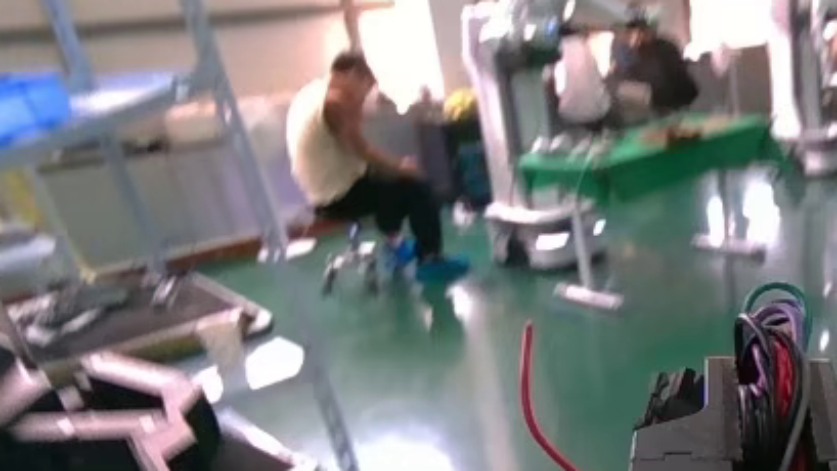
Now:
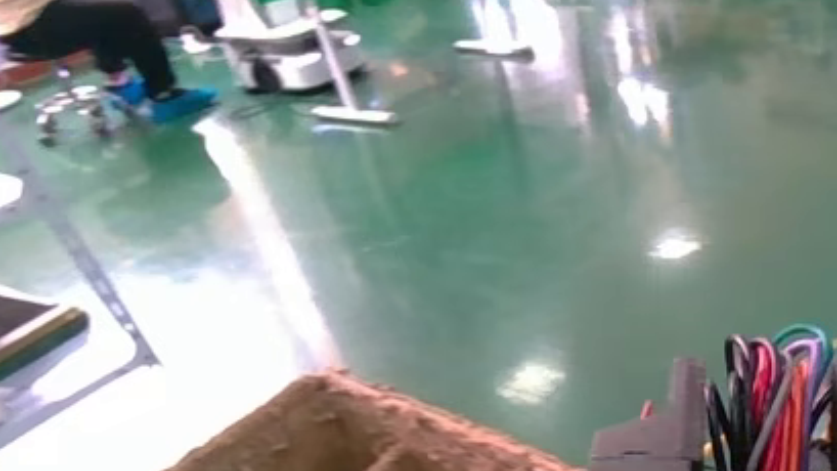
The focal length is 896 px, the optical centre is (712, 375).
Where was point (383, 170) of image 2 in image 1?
[605, 354]
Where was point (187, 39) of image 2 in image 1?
[457, 209]
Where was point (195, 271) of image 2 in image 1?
[423, 430]
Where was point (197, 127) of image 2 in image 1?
[449, 291]
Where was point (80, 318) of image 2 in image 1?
out of view
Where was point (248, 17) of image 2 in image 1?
[515, 200]
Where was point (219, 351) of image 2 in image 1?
out of view
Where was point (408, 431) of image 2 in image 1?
out of view
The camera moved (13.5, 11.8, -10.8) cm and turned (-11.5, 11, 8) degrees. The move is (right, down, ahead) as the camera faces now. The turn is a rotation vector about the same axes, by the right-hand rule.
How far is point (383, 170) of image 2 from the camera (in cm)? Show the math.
Match in image 1: (605, 354)
Lens distortion: small
With the camera's turn undone = (605, 354) rotated by (11.5, -11, -8) degrees = (404, 195)
Disparity in y = 195 - 170 = 25 px
Pixels from centre = 195 - 375 = -180 px
Depth = (focal length × move down - pixels from centre × move ahead) / disparity = (896 × 11.8 - (-180) × (-10.8)) / 25 = (10572.8 - 1944) / 25 = 8628.8 / 25 = 345.2 cm
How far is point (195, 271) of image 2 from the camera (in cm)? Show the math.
Match in image 1: (423, 430)
Lens distortion: small
With the camera's turn undone = (423, 430) rotated by (11.5, -11, -8) degrees = (215, 303)
Disparity in y = 303 - 271 = 32 px
Pixels from centre = 303 - 375 = -72 px
Depth = (focal length × move down - pixels from centre × move ahead) / disparity = (896 × 11.8 - (-72) × (-10.8)) / 32 = (10572.8 - 777.6) / 32 = 9795.2 / 32 = 306.1 cm
